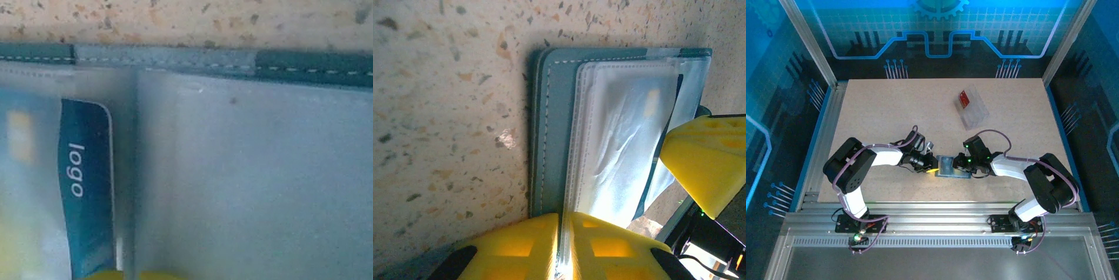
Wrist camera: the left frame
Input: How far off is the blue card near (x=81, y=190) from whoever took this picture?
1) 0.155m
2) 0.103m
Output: 2
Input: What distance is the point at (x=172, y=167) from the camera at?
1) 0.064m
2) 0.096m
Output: 2
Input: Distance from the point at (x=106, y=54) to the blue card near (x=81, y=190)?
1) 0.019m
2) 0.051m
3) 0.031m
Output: 3
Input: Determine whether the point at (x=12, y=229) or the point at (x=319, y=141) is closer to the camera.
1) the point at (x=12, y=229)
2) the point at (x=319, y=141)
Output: 2
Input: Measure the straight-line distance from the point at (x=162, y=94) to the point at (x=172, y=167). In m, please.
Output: 0.015m
